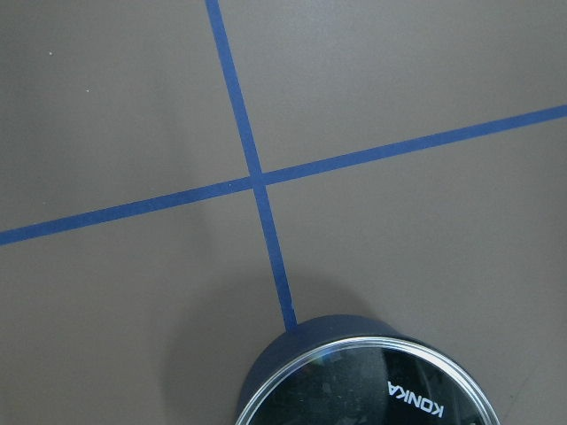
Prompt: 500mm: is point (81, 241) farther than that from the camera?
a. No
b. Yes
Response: a. No

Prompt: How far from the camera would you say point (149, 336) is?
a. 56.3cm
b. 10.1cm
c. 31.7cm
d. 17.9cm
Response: c. 31.7cm

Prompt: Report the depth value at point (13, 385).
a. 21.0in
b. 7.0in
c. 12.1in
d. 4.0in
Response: c. 12.1in

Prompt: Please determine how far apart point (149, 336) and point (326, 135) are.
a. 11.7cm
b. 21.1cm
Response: b. 21.1cm

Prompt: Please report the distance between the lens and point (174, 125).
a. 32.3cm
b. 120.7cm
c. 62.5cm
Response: a. 32.3cm

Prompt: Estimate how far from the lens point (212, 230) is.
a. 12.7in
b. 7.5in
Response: a. 12.7in

